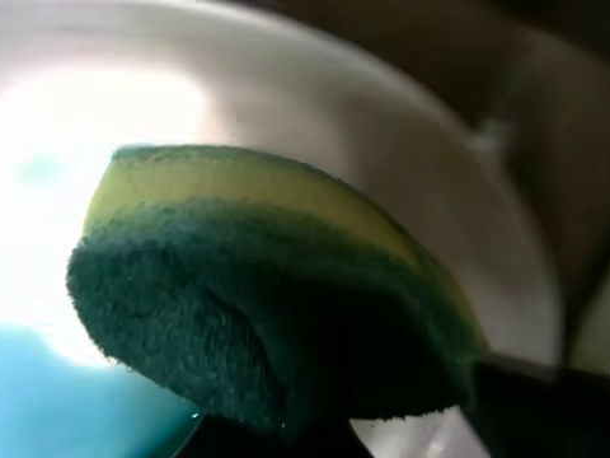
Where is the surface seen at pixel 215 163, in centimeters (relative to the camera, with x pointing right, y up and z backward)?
(-1.6, 1.2, -7.4)

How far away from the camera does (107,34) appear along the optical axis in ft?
0.207

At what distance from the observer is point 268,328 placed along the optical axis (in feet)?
0.228

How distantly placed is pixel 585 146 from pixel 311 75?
78 mm

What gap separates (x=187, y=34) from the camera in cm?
6.7

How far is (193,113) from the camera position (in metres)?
0.071

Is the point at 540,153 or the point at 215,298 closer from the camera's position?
the point at 215,298

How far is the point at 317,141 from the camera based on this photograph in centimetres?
8.3

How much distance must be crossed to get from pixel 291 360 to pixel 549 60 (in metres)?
0.088

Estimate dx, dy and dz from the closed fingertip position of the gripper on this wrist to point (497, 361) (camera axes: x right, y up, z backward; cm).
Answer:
(5.5, 0.1, -1.1)

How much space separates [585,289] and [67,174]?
142 millimetres

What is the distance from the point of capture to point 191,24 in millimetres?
69

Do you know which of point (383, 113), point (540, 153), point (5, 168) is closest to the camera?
point (5, 168)

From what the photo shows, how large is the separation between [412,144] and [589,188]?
0.060m

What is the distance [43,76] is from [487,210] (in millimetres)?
96

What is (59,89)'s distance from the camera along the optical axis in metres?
0.063

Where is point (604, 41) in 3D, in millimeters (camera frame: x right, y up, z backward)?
(69, 43, -100)

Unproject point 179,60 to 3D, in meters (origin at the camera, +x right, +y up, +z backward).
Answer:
(-0.021, 0.028, -0.068)

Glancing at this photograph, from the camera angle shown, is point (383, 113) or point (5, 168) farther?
point (383, 113)

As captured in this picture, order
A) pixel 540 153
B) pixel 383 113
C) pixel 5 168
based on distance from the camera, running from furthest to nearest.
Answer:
pixel 540 153 > pixel 383 113 > pixel 5 168

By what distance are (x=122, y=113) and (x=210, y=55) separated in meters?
0.018

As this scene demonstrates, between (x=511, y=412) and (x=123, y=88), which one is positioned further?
(x=511, y=412)

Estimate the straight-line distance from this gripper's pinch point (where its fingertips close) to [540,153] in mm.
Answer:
85

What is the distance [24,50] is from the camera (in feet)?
0.193

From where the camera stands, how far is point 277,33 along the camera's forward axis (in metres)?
0.073

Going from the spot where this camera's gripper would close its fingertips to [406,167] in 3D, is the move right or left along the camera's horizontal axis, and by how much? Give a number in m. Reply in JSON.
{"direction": "right", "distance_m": 0.029}
